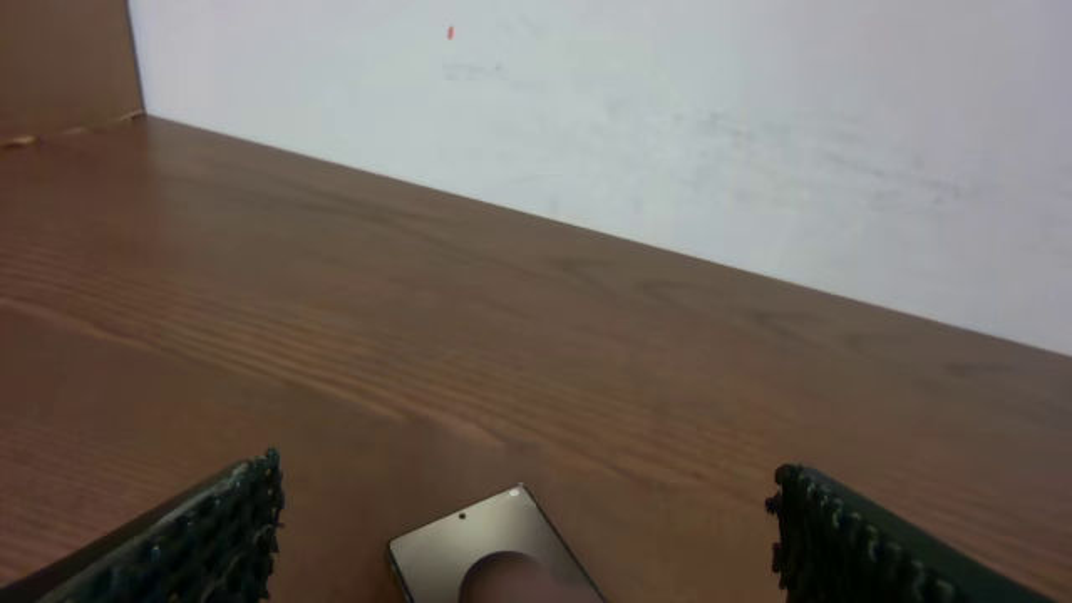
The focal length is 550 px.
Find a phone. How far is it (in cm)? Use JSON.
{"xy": [489, 555], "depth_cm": 25.2}
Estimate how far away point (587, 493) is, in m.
0.31
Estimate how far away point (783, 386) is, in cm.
44.1
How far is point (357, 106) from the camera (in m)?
0.57
